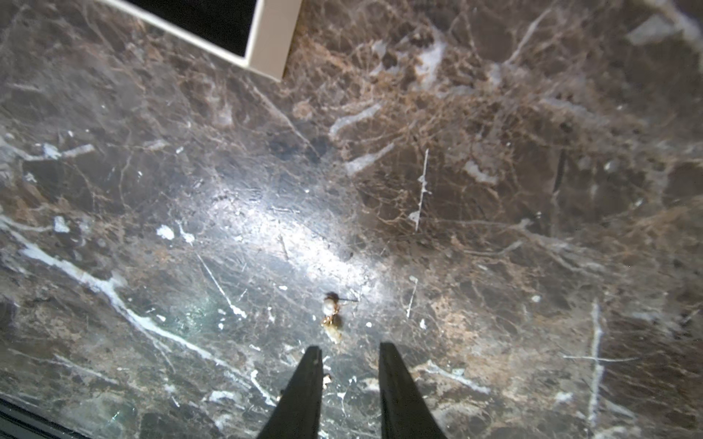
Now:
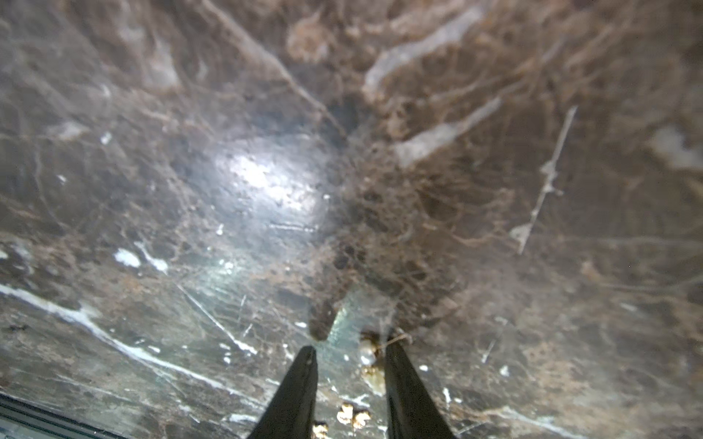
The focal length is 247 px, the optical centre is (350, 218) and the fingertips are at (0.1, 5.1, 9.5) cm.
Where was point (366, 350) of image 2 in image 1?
[328, 310]
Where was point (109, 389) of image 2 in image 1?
[101, 370]
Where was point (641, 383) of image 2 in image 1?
[507, 330]
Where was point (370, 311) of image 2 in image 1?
[331, 274]
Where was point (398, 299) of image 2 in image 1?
[349, 263]
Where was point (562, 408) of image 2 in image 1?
[466, 358]
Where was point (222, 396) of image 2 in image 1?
[209, 368]
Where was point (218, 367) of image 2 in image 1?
[211, 335]
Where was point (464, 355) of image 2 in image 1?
[394, 310]
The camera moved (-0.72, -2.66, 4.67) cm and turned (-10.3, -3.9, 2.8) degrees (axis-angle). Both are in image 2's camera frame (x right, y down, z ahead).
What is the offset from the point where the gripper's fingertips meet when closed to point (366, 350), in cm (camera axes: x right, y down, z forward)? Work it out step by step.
Same point in image 1: (328, 310)
Lens distortion: small
Corrected for the turn = (328, 310) rotated by (10.3, 3.9, -2.8) degrees = (349, 262)
Parallax in y = 262 - 350 = -88 px
Pixels from centre = 262 - 218 = 44 px
Depth = (focal length * move down - pixels from centre * move ahead) / parallax = (247 * (-2.66) - 44 * 4.67) / (-88) = (-657.02 - 205.48) / (-88) = -862.5 / (-88) = 9.8 cm
Right of the camera: about 0.6 cm
Down from the camera: about 4.9 cm
From the fingertips = (right, down, depth) - fingertips = (0.6, 4.9, 9.8) - (0.1, 5.1, 9.5) = (0.5, -0.2, 0.3) cm
Would closing now pinch that exact spot? yes
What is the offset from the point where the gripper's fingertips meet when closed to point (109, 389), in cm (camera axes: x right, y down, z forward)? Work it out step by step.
Same point in image 1: (101, 370)
Lens distortion: small
Corrected for the turn = (101, 370) rotated by (10.3, 3.9, -2.8) degrees = (157, 317)
Parallax in y = 317 - 389 = -72 px
Pixels from centre = 317 - 218 = 99 px
Depth = (focal length * move down - pixels from centre * move ahead) / parallax = (247 * (-2.66) - 99 * 4.67) / (-72) = (-657.02 - 462.33) / (-72) = -1119.35 / (-72) = 15.5 cm
Right of the camera: about -15.2 cm
Down from the camera: about 10.1 cm
From the fingertips = (right, down, depth) - fingertips = (-15.2, 10.1, 15.5) - (0.1, 5.1, 9.5) = (-15.3, 5.0, 6.0) cm
Would closing now pinch that exact spot? no
